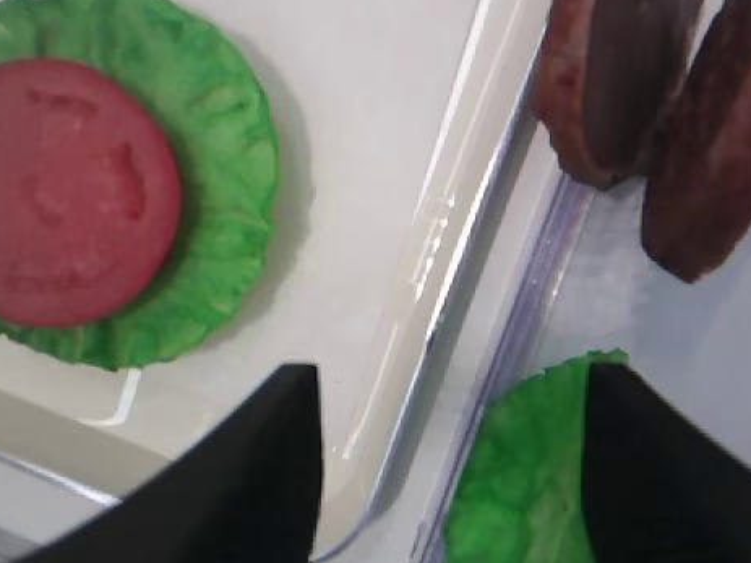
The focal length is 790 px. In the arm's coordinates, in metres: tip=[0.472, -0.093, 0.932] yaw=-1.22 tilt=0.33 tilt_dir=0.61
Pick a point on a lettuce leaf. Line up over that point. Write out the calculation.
Lettuce leaf: at (115, 26)
Going straight down, the gripper lands at: (486, 299)
Gap right in the image ~ -0.117 m
Gap up in the image ~ 0.088 m
Image right, in the arm's axes = (cos(yaw), sin(yaw)) = (cos(-1.22), sin(-1.22)) = (0.344, -0.939)
Image up, in the arm's axes = (-sin(yaw), cos(yaw)) = (0.939, 0.344)
Move = gap right * image right + gap up * image up = -0.117 * (0.344, -0.939) + 0.088 * (0.939, 0.344) = (0.042, 0.140) m
New position = tip + move = (0.472, -0.093) + (0.042, 0.140) = (0.514, 0.047) m
Length of the move = sqrt(0.042**2 + 0.140**2) = 0.146 m
Lined up before the move (within 0.02 m)? 0.146 >= 0.02, so no
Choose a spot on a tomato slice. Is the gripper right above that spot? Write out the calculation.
Tomato slice: at (57, 192)
Going straight down, the gripper lands at: (486, 299)
Gap right in the image ~ -0.130 m
Gap up in the image ~ 0.035 m
Image right, in the arm's axes = (cos(yaw), sin(yaw)) = (cos(-1.22), sin(-1.22)) = (0.344, -0.939)
Image up, in the arm's axes = (-sin(yaw), cos(yaw)) = (0.939, 0.344)
Move = gap right * image right + gap up * image up = -0.130 * (0.344, -0.939) + 0.035 * (0.939, 0.344) = (-0.012, 0.134) m
New position = tip + move = (0.472, -0.093) + (-0.012, 0.134) = (0.460, 0.041) m
Length of the move = sqrt((-0.012)**2 + 0.134**2) = 0.135 m
Lined up (within 0.02 m)? 0.135 >= 0.02, so no
